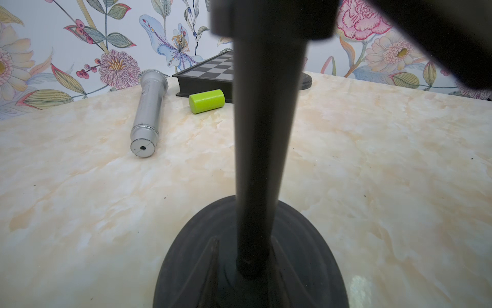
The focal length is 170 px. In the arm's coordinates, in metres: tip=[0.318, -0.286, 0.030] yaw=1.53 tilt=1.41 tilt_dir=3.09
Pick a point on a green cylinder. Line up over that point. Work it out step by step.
Green cylinder: at (207, 100)
Spot straight below the gripper: (242, 276)
Error right in the picture ≈ -0.061 m
Error up in the picture ≈ 0.242 m
Picture right, in the arm's axes = (cos(yaw), sin(yaw)) = (cos(1.53), sin(1.53)) = (0.041, 0.999)
Picture up, in the arm's axes = (-sin(yaw), cos(yaw)) = (-0.999, 0.041)
Move = error right × picture right + error up × picture up = -0.061 × (0.041, 0.999) + 0.242 × (-0.999, 0.041) = (-0.244, -0.051) m
New position = tip + move = (0.318, -0.286) + (-0.244, -0.051) = (0.074, -0.337) m
Length of the move = √((-0.244)² + (-0.051)²) = 0.249 m
Lined up already (within 0.02 m)? 0.249 ≥ 0.02, so no
